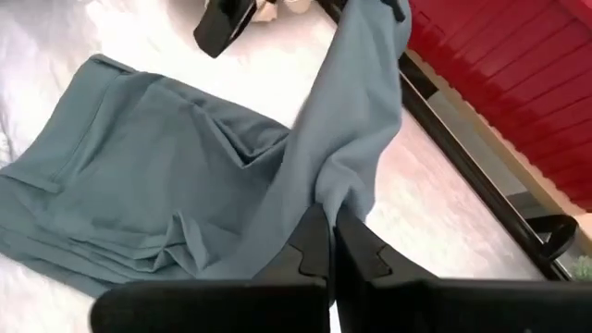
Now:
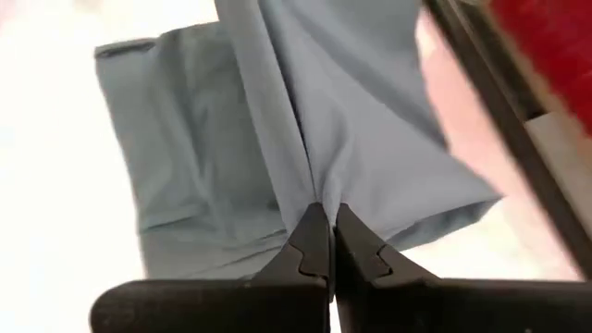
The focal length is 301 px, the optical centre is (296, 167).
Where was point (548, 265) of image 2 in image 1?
[441, 181]
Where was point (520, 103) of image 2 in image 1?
[404, 76]
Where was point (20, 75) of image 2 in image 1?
[35, 102]
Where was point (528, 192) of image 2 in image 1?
[420, 135]
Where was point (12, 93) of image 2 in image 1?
[32, 116]
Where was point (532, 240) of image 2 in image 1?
[428, 166]
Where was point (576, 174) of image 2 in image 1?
[449, 119]
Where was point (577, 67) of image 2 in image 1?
[431, 48]
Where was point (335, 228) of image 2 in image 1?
on the gripper
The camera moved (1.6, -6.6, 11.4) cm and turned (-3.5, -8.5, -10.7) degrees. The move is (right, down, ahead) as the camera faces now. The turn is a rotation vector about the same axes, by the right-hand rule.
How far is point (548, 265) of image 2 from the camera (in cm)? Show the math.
Same point in image 1: (441, 181)
Lens distortion: small
Corrected for the turn = (441, 181) rotated by (3.5, 8.5, 10.7) degrees = (496, 196)
Disparity in y = 196 − 265 = -69 px
Pixels from centre = 196 − 167 = 29 px
Depth = (focal length × move down − pixels from centre × move ahead) ÷ disparity = (301 × (-6.6) − 29 × 11.4) ÷ (-69) = (-1986.6 − 330.6) ÷ (-69) = -2317.2 ÷ (-69) = 33.6 cm
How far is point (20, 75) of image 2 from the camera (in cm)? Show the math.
Same point in image 1: (35, 102)
Lens distortion: small
Corrected for the turn = (35, 102) rotated by (3.5, 8.5, 10.7) degrees = (117, 51)
Disparity in x = 117 − 20 = 97 px
Pixels from centre = 117 − 296 = -179 px
Depth = (focal length × move right − pixels from centre × move ahead) ÷ disparity = (301 × 1.6 − (-179) × 11.4) ÷ 97 = (481.6 − (-2040.6)) ÷ 97 = 2522.2 ÷ 97 = 26.0 cm
